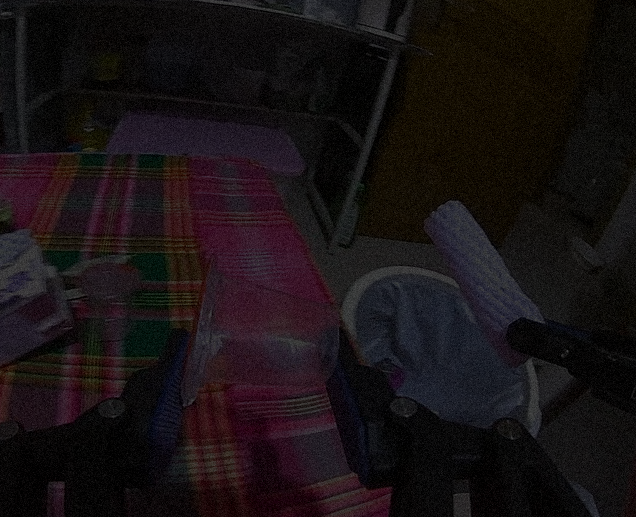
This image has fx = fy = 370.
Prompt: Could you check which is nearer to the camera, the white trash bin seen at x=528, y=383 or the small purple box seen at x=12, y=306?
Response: the small purple box

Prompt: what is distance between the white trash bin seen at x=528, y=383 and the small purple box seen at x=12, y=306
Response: 459 mm

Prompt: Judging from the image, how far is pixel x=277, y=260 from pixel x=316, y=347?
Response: 233 mm

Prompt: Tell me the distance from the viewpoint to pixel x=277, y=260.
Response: 334 mm

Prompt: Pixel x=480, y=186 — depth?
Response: 1401 mm

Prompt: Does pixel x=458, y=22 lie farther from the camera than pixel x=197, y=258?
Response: yes

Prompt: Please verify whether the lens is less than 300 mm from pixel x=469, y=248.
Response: yes

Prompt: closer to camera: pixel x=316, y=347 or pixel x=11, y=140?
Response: pixel x=316, y=347

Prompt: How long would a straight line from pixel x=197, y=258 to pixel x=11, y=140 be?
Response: 896 mm

